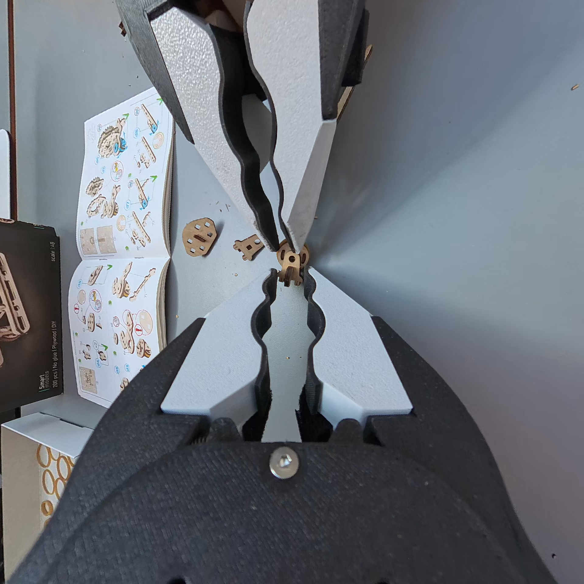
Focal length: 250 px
[request] I'd like to know the distance between the spot at pixel [157, 118] and the spot at pixel [315, 150].
Options: 43.7 centimeters | 20.1 centimeters | 64.4 centimeters | 29.7 centimeters
[reply] 20.1 centimeters
[request] Estimate the camera's range to the spot at pixel [449, 46].
Options: 18.3 centimeters | 12.4 centimeters
[reply] 12.4 centimeters
[request] depth check: the spot at pixel [315, 150] beyond the spot at pixel [157, 118]?
Options: No | Yes
[reply] No
[request] Pick the nearer of the spot at pixel [176, 171] and the spot at pixel [100, 444].
Options: the spot at pixel [100, 444] | the spot at pixel [176, 171]
[reply] the spot at pixel [100, 444]
[request] What depth would a depth sensor at the camera report for the spot at pixel [119, 216]?
Options: 40.3 centimeters | 23.3 centimeters
[reply] 23.3 centimeters
[request] Depth estimate for the spot at pixel [445, 359], please.
Options: 12.5 centimeters | 18.8 centimeters | 8.4 centimeters
[reply] 12.5 centimeters
